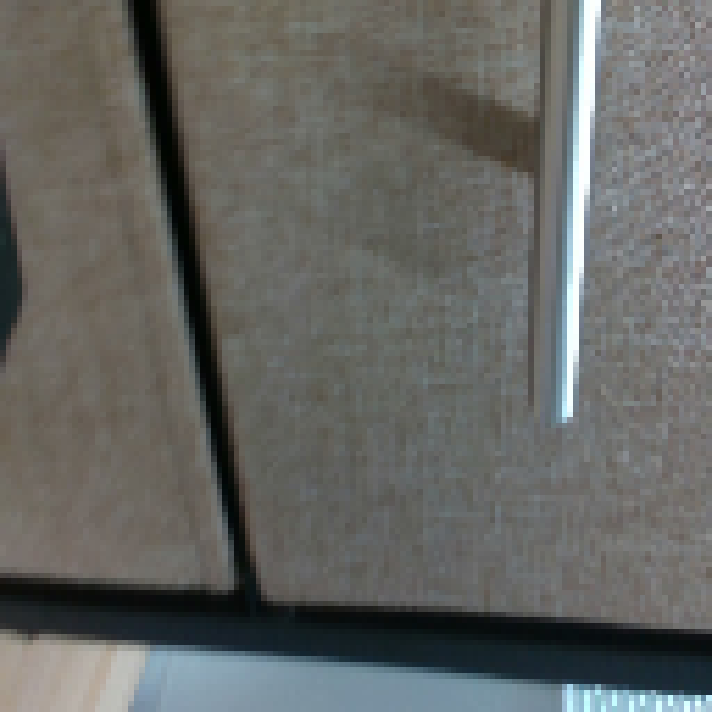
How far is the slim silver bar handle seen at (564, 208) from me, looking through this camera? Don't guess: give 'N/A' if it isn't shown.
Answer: 15 centimetres.
